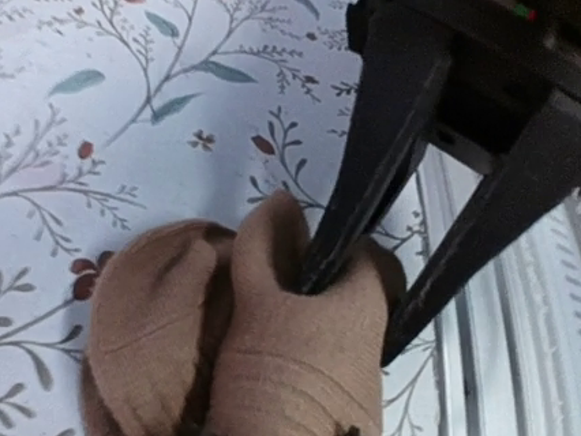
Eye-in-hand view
The depth of the spot at (520, 435) is sixteen centimetres.
The spot at (194, 371) lies at a distance from the spot at (379, 237) of about ten centimetres.
The photo places the spot at (182, 248) at a depth of thirteen centimetres.
The z-distance from the camera to the spot at (4, 428) is nine centimetres.
The 3D distance between the spot at (4, 428) and the spot at (437, 395) comes to fourteen centimetres.
By my estimate, the spot at (379, 237) is eighteen centimetres from the camera.
Straight-line distance, the spot at (520, 435) to the spot at (56, 277): eighteen centimetres.
Comparing the spot at (437, 395) and the spot at (56, 277), the more distant object is the spot at (437, 395).
